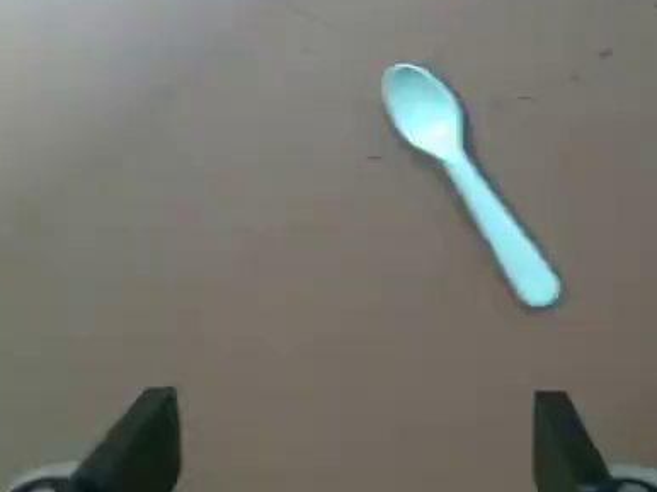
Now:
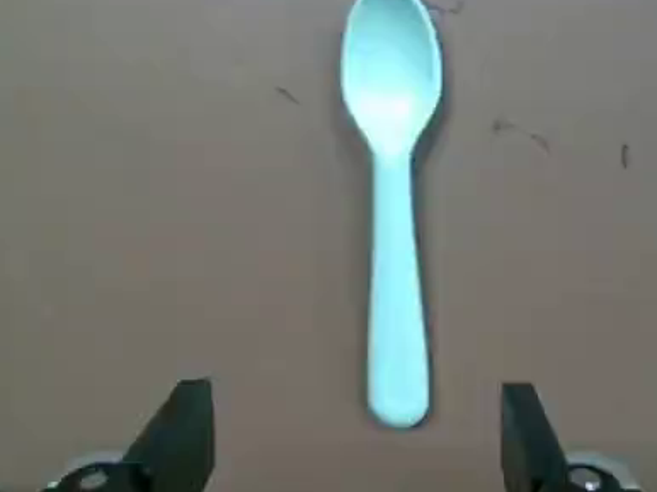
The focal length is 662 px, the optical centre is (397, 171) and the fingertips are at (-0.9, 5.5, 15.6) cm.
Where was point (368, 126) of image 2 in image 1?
[425, 145]
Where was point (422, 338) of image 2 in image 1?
[531, 246]
